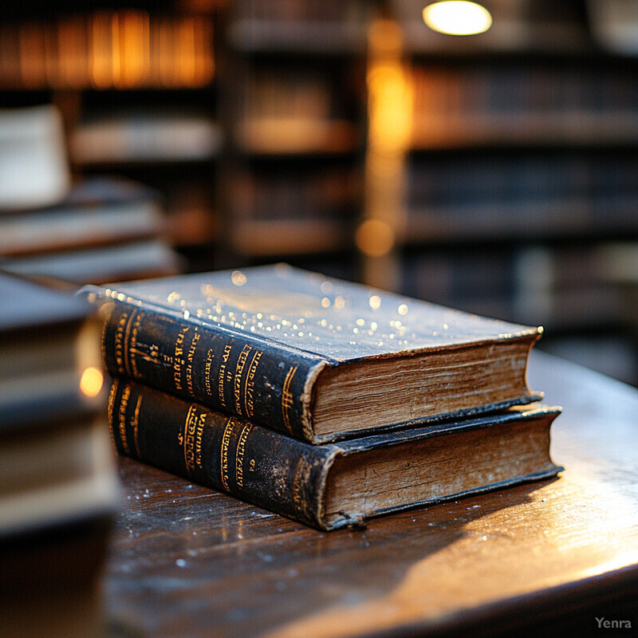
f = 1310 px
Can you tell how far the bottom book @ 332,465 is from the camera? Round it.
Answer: About 61 centimetres
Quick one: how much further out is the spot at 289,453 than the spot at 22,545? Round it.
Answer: About 13 centimetres
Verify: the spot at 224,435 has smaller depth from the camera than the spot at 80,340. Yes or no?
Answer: No
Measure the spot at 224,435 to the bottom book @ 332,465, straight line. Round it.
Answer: About 8 centimetres
